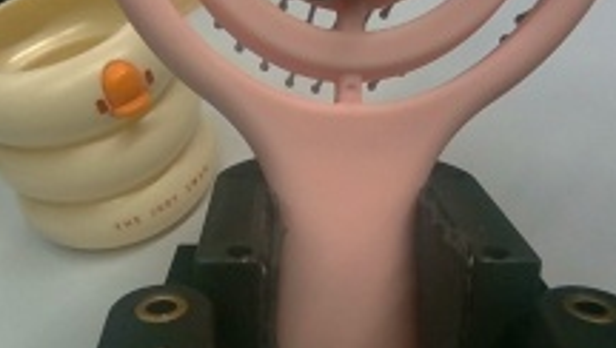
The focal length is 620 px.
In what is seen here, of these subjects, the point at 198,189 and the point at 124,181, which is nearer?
the point at 124,181

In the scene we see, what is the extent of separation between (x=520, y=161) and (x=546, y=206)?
0.100 ft

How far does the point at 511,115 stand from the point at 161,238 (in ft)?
0.61

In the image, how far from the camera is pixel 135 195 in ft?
0.88

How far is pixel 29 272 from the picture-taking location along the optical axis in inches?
11.24

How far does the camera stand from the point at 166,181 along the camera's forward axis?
0.27 meters

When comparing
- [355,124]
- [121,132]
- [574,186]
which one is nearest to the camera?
[355,124]

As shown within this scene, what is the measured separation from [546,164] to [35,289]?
0.24 metres

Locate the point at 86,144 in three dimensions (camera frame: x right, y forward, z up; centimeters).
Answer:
(-8.9, 24.4, 1.2)

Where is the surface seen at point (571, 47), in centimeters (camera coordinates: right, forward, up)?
(14.9, 35.7, 7.2)

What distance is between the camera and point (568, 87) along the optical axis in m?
0.33

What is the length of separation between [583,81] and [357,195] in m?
0.30

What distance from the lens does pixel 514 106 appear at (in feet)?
1.07

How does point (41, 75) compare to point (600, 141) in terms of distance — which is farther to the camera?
point (600, 141)

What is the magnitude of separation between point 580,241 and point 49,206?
22.8 centimetres

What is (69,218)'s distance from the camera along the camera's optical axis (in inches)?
10.59

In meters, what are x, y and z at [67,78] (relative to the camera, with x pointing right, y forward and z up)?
(-0.090, 0.226, 0.035)

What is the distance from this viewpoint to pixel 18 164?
25.2 centimetres

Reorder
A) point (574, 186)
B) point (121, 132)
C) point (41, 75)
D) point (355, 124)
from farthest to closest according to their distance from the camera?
point (574, 186) → point (121, 132) → point (41, 75) → point (355, 124)

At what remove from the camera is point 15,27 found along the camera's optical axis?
10.82 inches

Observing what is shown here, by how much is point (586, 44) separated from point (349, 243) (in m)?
0.33

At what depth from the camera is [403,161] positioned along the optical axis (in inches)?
3.10

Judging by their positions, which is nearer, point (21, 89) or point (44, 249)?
point (21, 89)
